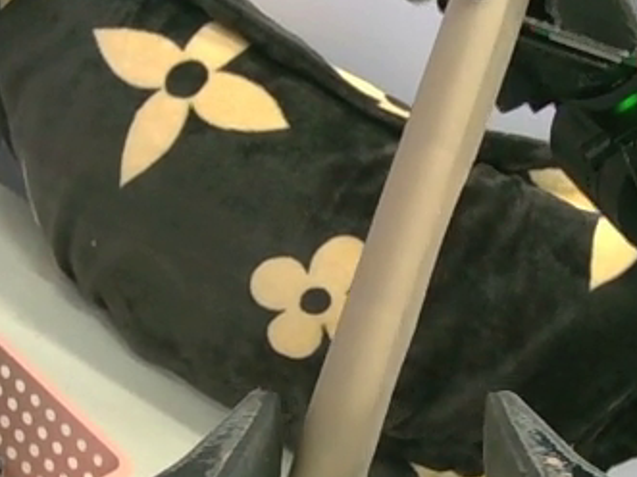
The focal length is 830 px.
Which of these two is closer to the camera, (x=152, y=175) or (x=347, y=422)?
(x=347, y=422)

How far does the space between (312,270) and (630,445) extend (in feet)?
0.993

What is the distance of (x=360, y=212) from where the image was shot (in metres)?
0.628

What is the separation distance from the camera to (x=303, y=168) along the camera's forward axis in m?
0.636

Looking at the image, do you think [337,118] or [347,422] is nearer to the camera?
[347,422]

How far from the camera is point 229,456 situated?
0.113 meters

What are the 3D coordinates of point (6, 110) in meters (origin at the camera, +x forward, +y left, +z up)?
(0.768, 0.272, 0.111)

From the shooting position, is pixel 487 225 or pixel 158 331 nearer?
pixel 487 225

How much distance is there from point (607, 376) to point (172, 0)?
0.447m

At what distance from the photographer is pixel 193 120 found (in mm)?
651

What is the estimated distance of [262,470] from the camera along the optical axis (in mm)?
125

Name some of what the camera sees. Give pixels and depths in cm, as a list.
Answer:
- large black flower-print blanket [203, 168]: 64.9 cm

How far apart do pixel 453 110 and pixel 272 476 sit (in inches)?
2.70

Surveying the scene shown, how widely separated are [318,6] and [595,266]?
36.6 cm

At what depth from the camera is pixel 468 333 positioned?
61.1 cm

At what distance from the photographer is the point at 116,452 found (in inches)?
20.19

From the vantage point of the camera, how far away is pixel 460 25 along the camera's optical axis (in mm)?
143

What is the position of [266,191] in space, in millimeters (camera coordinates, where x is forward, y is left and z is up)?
(638, 38, 34)
